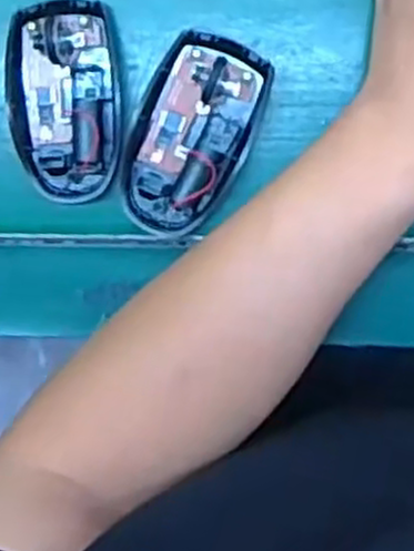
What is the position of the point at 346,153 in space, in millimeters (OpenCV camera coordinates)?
(64, -56, 392)

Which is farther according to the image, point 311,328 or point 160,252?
point 160,252

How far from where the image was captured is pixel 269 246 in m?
0.393

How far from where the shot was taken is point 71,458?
38.6cm

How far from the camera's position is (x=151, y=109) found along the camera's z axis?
0.436 meters

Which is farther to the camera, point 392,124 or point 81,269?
point 81,269

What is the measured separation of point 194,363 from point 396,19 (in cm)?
18.4

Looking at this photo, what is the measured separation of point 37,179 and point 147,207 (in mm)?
60

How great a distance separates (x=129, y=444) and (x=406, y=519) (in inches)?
4.95

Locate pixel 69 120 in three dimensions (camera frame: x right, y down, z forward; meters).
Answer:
(-0.072, -0.081, 0.434)

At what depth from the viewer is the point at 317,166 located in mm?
404

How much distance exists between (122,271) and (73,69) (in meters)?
0.110

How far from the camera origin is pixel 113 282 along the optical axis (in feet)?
1.494

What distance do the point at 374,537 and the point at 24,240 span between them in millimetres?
238

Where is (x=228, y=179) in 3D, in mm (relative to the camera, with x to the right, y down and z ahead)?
(11, -51, 443)

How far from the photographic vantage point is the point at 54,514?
0.382m

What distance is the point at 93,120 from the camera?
0.432 m

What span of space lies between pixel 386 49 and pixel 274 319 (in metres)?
0.138

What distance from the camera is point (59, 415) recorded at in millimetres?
394

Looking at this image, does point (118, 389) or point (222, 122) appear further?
point (222, 122)

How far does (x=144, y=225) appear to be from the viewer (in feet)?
1.457
